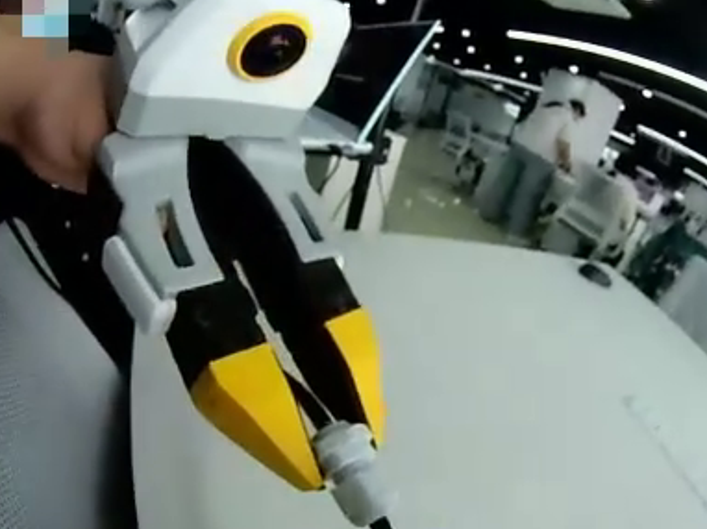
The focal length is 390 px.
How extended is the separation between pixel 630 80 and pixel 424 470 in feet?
18.05

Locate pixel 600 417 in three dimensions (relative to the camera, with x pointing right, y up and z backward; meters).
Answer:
(0.303, -0.173, -0.383)

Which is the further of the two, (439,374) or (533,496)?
(439,374)

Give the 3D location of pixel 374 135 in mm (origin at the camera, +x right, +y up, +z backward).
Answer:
(36, 244, -709)

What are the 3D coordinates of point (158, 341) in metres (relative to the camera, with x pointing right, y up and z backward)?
(-0.189, -0.065, -0.340)

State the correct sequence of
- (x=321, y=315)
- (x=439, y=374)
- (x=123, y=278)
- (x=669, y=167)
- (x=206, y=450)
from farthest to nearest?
(x=669, y=167) > (x=439, y=374) > (x=206, y=450) > (x=321, y=315) > (x=123, y=278)

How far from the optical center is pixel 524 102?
449.0 cm

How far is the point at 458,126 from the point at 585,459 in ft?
15.81

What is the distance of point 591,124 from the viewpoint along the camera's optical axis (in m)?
3.94

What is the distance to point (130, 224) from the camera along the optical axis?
0.312 ft

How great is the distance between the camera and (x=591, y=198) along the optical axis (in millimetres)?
2569

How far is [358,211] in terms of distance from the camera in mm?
813

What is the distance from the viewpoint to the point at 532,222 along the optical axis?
3.20 metres

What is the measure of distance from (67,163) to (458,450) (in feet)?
1.11

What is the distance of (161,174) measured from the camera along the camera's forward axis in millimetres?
107

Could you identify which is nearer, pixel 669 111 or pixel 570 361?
pixel 570 361

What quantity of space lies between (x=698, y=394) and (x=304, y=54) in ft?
2.73

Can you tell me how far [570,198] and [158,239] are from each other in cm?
318.5

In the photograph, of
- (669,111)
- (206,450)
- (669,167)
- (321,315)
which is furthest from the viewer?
(669,111)

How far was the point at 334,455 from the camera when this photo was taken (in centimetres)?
9.7

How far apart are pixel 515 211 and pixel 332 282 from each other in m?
3.45

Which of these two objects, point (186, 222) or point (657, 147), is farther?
point (657, 147)

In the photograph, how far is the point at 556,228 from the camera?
2.85 meters
